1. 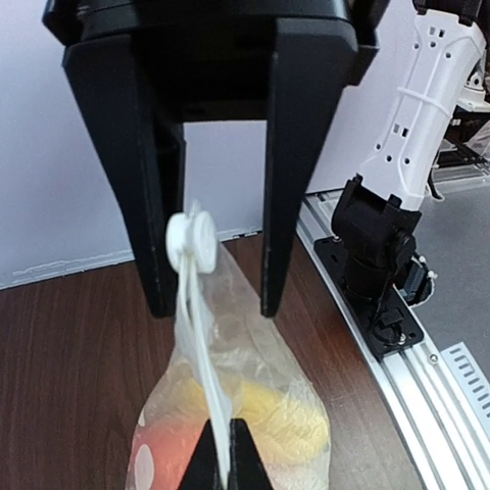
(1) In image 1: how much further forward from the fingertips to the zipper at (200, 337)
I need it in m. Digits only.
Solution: 0.011
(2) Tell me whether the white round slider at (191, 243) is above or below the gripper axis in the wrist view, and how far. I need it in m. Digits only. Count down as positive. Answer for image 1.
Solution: -0.055
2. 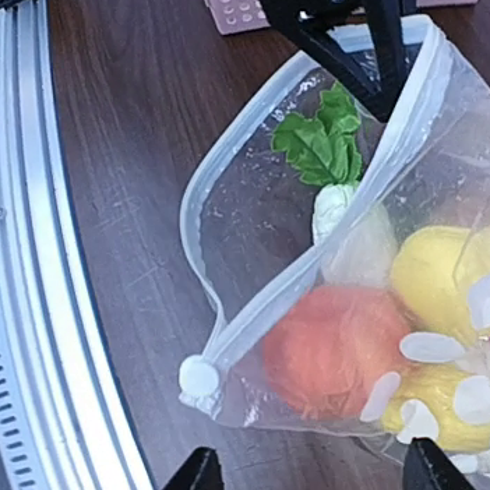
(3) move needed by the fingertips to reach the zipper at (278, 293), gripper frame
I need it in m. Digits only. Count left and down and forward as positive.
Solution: (+0.011, -0.001, +0.066)
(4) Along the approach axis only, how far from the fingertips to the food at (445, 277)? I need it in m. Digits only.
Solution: 0.100
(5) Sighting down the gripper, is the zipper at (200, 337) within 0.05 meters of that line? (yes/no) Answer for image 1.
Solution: yes
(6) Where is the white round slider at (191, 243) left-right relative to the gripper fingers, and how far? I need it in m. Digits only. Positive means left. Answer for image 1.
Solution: +0.009
